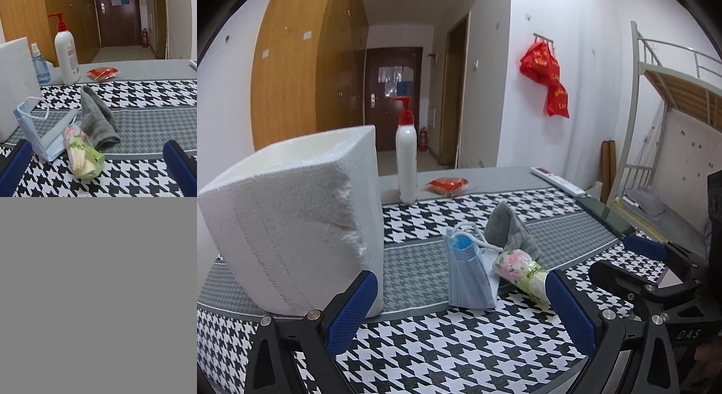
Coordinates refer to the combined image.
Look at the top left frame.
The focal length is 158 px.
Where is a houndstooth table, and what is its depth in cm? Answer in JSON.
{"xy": [148, 180], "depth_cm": 16.8}
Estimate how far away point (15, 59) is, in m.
0.285
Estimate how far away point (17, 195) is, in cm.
16.2
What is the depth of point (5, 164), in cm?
7.4
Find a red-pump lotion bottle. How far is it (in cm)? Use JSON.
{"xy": [66, 59], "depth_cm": 39.8}
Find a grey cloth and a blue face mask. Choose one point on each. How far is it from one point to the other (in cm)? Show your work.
Grey cloth: pixel (98, 121), depth: about 22.2 cm
Blue face mask: pixel (52, 151), depth: about 22.1 cm
Difference in the image plane: about 8.4 cm
Depth difference = 22.2 - 22.1 = 0.1 cm
Distance = sqrt(difference in the image plane^2 + depth difference^2) = sqrt(8.4^2 + 0.1^2) = 8.4 cm
